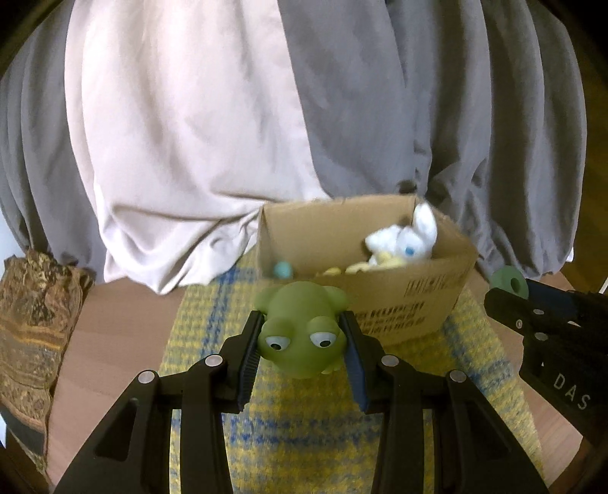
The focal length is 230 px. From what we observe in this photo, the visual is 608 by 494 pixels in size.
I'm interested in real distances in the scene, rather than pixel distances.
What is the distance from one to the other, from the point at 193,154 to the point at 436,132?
46.0 cm

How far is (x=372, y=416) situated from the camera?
21.5cm

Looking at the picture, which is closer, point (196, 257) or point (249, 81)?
point (249, 81)

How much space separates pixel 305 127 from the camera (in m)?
0.384

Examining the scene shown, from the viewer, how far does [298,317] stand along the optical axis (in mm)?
97

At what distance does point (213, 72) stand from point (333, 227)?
292mm

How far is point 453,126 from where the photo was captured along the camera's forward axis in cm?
28.1

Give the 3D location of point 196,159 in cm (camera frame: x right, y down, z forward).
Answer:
(-17.6, -16.5, 34.0)

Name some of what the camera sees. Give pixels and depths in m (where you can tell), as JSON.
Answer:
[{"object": "green rubber frog", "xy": [300, 334], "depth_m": 0.089}, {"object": "patterned brown cloth", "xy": [30, 323]}, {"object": "cardboard box", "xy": [418, 304], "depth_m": 0.230}]

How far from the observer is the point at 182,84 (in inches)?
9.85

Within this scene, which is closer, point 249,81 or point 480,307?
point 249,81

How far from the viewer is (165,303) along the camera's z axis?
37.7cm

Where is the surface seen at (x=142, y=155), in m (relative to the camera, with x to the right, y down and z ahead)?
(-0.224, -0.145, 0.251)

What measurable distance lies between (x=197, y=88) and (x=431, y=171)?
0.459 metres

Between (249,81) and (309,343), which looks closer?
(309,343)

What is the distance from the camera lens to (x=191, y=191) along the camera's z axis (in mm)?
351

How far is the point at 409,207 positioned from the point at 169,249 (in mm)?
405

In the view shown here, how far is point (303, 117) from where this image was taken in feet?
1.217
